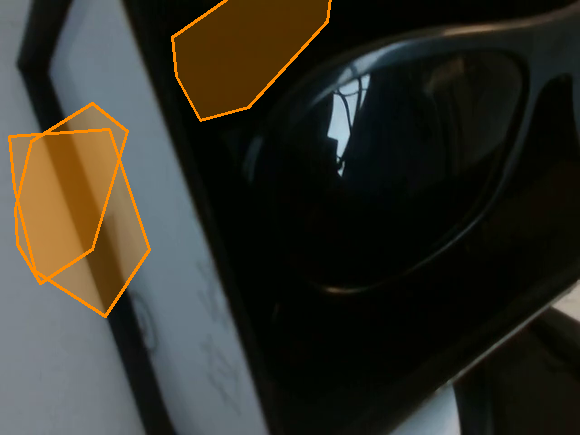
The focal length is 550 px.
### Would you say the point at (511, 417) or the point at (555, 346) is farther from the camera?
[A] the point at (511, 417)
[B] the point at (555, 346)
B

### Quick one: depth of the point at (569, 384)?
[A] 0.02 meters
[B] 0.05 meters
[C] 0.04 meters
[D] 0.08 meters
D

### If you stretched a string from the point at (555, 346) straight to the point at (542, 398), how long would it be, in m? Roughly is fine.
0.02 meters

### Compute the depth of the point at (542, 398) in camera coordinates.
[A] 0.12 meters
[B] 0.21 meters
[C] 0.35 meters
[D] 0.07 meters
D

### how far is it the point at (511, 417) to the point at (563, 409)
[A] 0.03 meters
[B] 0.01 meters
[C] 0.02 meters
B

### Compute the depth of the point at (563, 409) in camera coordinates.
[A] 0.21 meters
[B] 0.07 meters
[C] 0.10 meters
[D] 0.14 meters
B

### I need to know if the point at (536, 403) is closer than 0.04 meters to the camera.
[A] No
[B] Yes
A

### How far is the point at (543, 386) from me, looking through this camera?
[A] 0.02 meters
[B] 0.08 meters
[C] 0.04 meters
B

